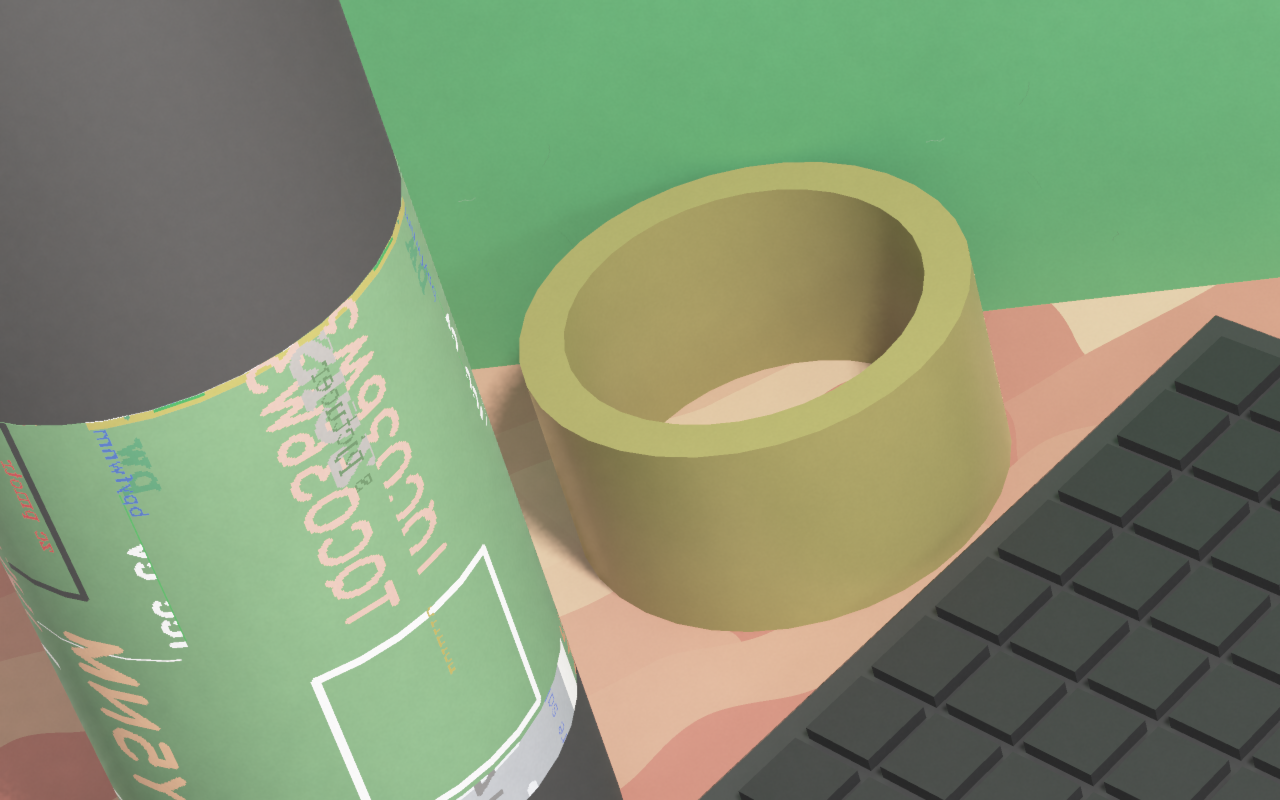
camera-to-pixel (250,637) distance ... 54 cm
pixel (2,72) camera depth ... 47 cm
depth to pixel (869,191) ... 69 cm
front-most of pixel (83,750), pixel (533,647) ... Pixel (533,647)
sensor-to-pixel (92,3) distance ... 47 cm
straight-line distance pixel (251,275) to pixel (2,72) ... 5 cm
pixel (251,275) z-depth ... 51 cm
